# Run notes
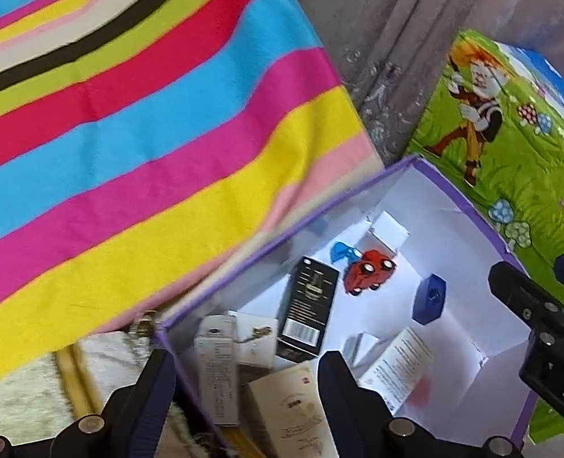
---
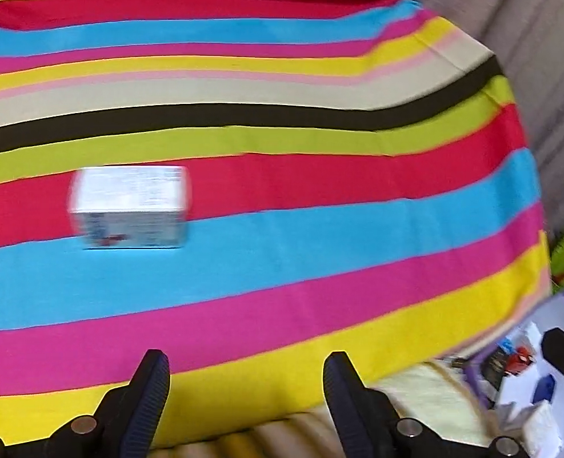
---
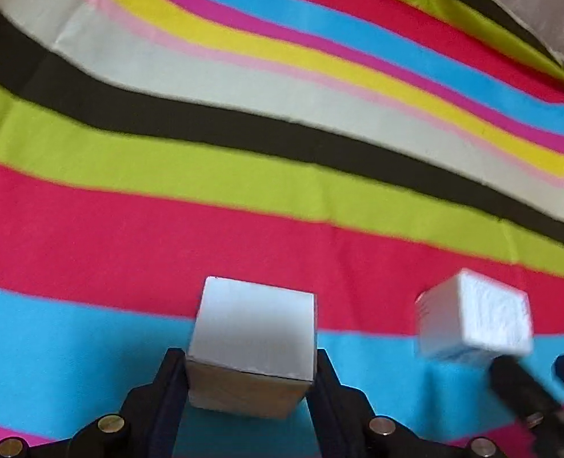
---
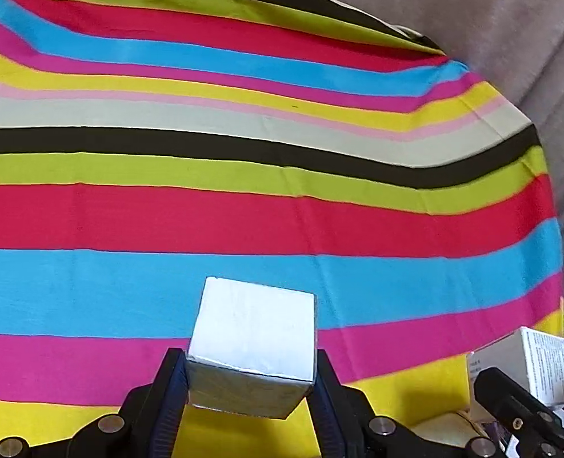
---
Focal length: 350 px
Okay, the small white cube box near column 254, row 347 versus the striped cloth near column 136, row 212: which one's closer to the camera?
The small white cube box.
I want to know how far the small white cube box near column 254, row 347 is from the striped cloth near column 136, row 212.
18.3 cm
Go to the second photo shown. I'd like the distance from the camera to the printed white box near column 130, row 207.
The depth is 19.0 cm.
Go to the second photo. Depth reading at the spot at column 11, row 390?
That's 13.7 cm.
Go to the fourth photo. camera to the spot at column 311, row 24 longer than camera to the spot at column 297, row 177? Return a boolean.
True
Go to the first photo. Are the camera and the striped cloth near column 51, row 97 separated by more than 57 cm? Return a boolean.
False
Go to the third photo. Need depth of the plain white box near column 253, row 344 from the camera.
10.3 cm from the camera.
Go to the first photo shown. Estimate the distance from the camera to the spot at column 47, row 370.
I'd estimate 12.3 cm.
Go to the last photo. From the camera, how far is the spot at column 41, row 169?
Maybe 24.0 cm.
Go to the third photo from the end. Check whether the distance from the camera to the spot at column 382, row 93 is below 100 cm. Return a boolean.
True
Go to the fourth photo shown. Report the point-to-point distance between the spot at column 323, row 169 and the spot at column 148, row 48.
I'd say 31.3 cm.
